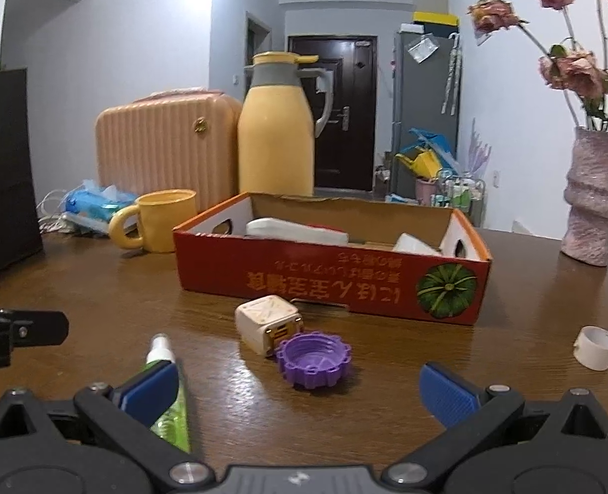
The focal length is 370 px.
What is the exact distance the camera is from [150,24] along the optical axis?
2535 millimetres

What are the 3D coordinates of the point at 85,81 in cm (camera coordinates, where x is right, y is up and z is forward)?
(-202.5, 160.6, 280.1)

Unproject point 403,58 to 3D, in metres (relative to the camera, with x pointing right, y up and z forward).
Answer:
(0.817, 1.571, 2.706)

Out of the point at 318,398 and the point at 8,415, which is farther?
the point at 318,398

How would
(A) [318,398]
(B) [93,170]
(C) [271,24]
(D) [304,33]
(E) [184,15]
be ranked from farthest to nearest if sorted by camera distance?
(D) [304,33] > (C) [271,24] > (B) [93,170] > (E) [184,15] > (A) [318,398]

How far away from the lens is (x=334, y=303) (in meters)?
0.362

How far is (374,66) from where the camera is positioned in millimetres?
4227

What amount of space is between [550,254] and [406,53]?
8.844 ft

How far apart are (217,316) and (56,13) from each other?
13.800ft

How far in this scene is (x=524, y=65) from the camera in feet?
4.223

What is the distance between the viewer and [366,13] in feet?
13.106

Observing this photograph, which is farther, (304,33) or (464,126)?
(304,33)

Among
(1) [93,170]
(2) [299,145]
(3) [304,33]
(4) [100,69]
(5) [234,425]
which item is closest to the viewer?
(5) [234,425]

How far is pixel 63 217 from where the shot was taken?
1.965ft

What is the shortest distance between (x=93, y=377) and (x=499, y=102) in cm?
207.7

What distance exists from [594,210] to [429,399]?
1.937 ft

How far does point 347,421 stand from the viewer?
0.730 feet

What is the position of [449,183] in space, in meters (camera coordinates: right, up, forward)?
(0.811, 0.366, 1.946)

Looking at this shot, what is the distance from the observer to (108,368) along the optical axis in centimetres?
26.2

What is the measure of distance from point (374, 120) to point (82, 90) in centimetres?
334.9

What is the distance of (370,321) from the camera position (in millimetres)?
346

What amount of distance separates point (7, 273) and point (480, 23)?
797mm

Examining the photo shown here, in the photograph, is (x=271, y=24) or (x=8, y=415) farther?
(x=271, y=24)
